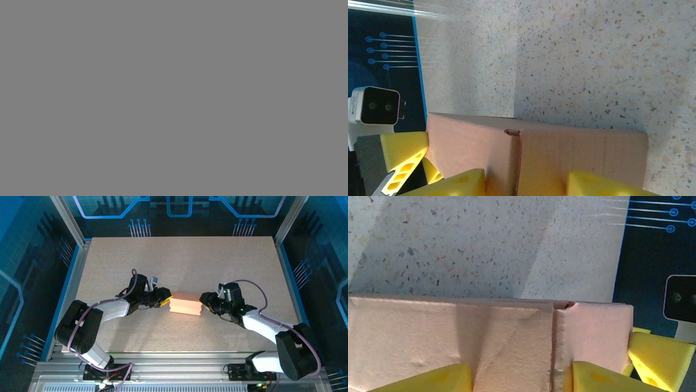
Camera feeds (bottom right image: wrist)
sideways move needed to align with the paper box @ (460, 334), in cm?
Estimate: 1.9 centimetres to the left.

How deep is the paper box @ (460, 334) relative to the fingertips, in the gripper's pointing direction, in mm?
Around 11 millimetres forward.

